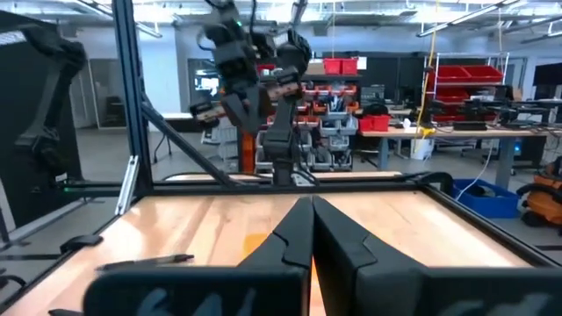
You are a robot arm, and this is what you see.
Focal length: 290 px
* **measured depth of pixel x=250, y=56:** 17.1 in.
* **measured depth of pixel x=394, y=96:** 151.5 in.
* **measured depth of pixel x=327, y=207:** 3.7 in.
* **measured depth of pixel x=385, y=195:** 27.9 in.
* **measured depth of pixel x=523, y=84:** 174.5 in.
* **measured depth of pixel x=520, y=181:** 116.8 in.
